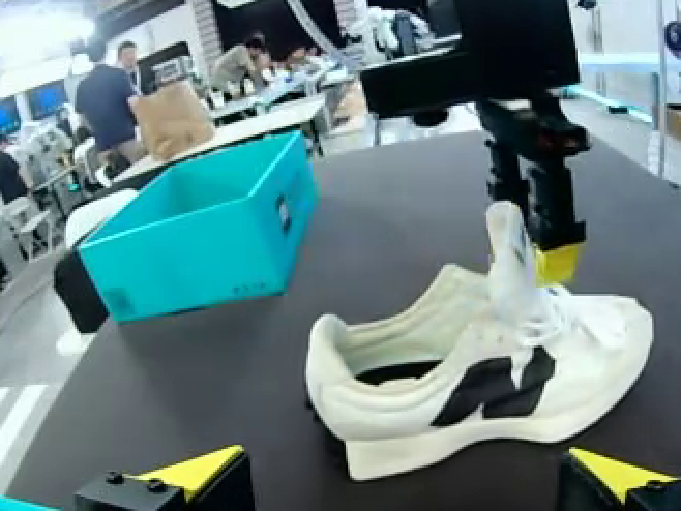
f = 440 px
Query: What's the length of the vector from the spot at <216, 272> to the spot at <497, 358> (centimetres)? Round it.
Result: about 41 centimetres
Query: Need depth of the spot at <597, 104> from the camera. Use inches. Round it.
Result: about 159 inches
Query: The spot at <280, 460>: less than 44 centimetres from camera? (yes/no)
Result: yes
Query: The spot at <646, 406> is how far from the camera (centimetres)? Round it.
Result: about 28 centimetres
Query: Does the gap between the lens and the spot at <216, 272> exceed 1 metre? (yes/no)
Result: no
